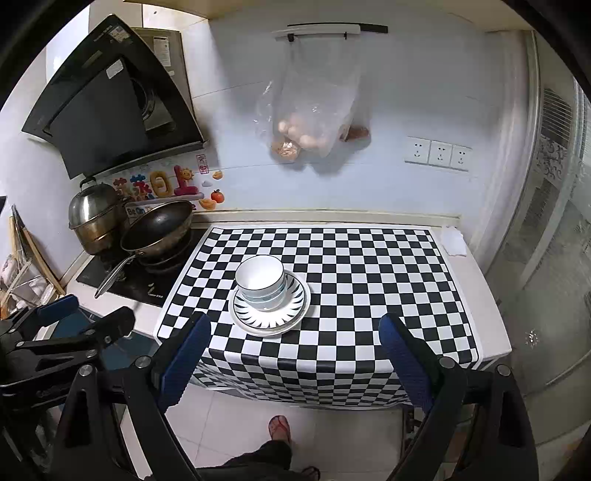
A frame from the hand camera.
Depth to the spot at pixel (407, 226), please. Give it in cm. 79.0 cm.
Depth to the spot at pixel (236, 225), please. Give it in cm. 89.2 cm.
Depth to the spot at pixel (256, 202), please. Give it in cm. 85.9 cm.
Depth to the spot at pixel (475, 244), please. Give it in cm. 66.4 cm.
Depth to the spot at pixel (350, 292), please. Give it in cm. 58.8 cm.
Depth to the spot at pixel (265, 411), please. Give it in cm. 95.4 cm.
